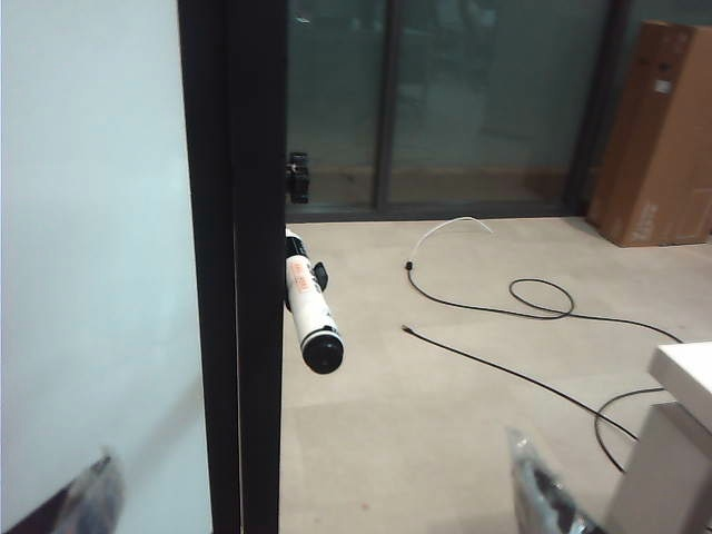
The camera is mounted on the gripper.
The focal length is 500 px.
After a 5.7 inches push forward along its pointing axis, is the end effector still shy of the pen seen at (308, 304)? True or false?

False

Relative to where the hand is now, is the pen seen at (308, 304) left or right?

Left

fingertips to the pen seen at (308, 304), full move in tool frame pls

Left 0.6 inches, down 1.5 inches and forward 4.1 inches

